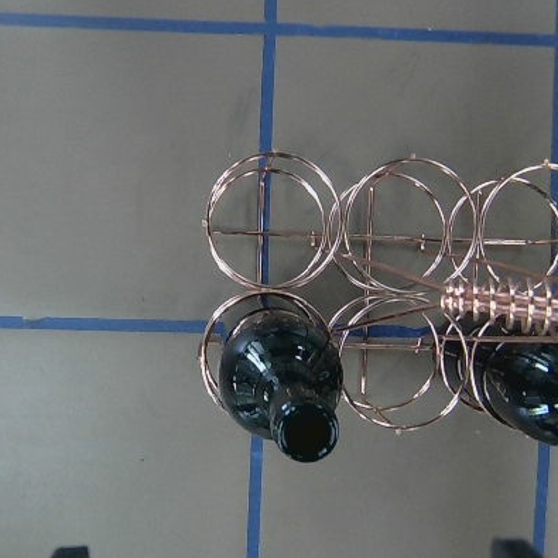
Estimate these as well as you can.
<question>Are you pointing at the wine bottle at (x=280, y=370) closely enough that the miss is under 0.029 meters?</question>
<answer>yes</answer>
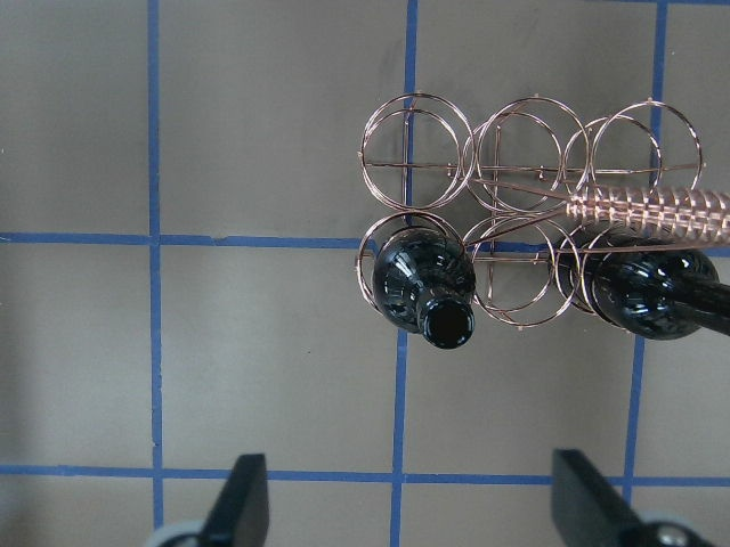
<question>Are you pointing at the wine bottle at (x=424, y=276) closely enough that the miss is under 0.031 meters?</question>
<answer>no</answer>
